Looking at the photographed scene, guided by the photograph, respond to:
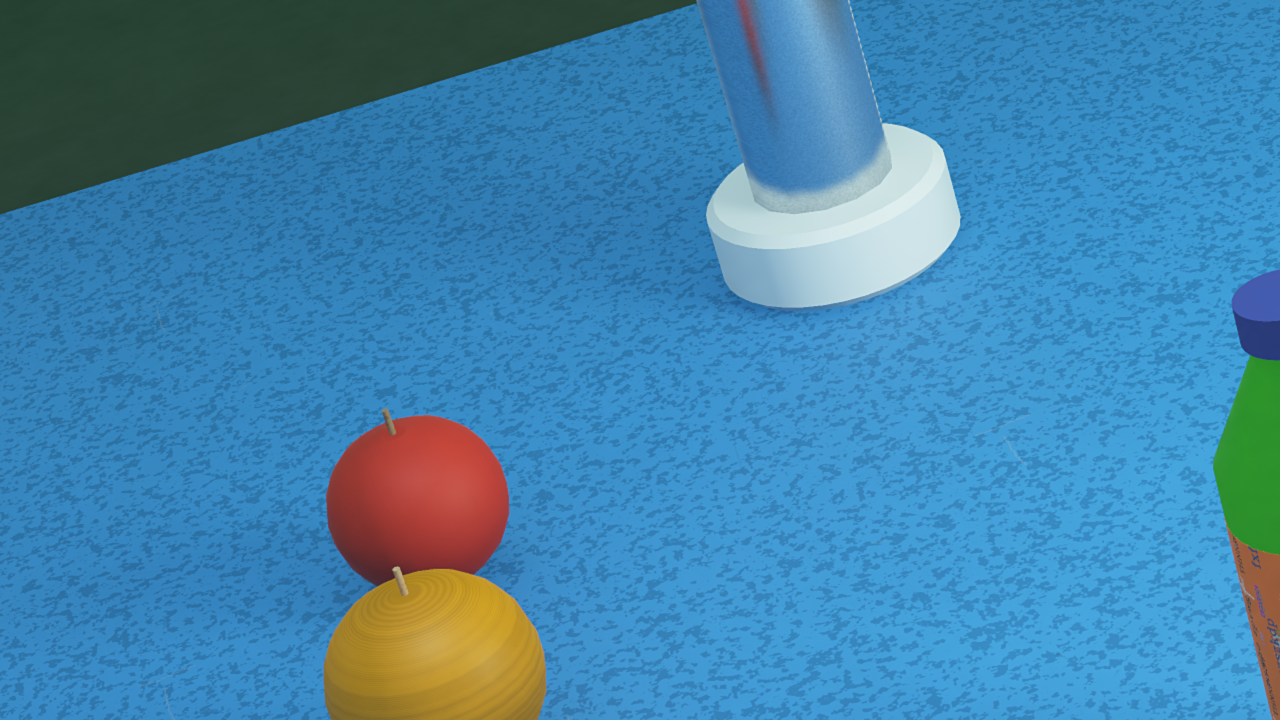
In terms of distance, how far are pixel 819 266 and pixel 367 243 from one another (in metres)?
0.27

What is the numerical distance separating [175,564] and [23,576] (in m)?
0.07

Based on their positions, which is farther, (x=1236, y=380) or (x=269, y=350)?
(x=269, y=350)

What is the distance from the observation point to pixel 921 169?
5.176 feet

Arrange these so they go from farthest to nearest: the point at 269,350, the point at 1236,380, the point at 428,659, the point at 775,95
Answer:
the point at 269,350 → the point at 775,95 → the point at 1236,380 → the point at 428,659

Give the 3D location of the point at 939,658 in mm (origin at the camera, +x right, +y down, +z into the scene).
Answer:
(101, 101, 1333)

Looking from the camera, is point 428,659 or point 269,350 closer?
point 428,659

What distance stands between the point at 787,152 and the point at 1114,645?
0.32m

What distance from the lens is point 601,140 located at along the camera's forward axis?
1.77m

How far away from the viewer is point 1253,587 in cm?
116.0

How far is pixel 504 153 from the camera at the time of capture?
1.79m

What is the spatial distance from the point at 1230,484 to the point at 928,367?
0.37 meters

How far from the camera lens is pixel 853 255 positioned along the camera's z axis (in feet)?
5.11

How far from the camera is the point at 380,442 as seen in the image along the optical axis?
1441mm

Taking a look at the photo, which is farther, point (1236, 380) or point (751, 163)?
point (751, 163)

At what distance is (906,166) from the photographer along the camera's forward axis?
1584 mm

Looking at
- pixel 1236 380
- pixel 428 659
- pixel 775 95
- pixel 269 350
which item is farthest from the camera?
pixel 269 350

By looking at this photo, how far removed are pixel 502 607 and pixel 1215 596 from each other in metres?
0.24

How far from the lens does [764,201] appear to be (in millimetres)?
1582

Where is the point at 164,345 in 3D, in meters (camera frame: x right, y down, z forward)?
(-0.205, -0.006, 1.708)

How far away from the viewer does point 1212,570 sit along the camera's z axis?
4.380 ft

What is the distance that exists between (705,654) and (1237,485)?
285mm

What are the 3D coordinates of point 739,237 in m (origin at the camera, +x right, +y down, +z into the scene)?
(0.040, -0.049, 1.573)
